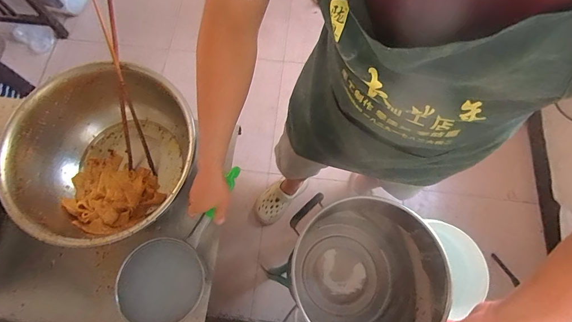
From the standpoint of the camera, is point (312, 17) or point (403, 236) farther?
point (312, 17)

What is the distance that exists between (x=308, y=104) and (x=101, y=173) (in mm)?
539

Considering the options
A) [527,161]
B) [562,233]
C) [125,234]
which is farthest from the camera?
[527,161]

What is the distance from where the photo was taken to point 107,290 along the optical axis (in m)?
0.713

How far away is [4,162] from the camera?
0.614 metres

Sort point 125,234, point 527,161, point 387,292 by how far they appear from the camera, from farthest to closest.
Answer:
point 527,161 → point 387,292 → point 125,234

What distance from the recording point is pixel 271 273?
38.65 inches

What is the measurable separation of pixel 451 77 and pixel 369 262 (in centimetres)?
59.2

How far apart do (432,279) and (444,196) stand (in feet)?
3.093

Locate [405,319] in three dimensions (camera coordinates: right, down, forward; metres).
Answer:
(0.268, 0.356, 0.726)

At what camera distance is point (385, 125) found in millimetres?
466

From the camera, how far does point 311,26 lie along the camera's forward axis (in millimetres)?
1635

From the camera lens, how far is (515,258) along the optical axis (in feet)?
4.123

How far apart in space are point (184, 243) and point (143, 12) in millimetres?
1713

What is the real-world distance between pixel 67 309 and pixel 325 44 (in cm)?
78.7

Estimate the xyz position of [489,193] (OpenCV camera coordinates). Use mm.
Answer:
(876, 139, 1400)

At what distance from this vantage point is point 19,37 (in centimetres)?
150.1

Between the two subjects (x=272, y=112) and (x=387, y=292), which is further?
(x=272, y=112)

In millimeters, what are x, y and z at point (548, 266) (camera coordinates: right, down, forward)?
(312, 126, 390)

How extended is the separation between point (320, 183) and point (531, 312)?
1.003m

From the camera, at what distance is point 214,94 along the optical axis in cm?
47.9

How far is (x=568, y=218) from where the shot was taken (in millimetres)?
1192
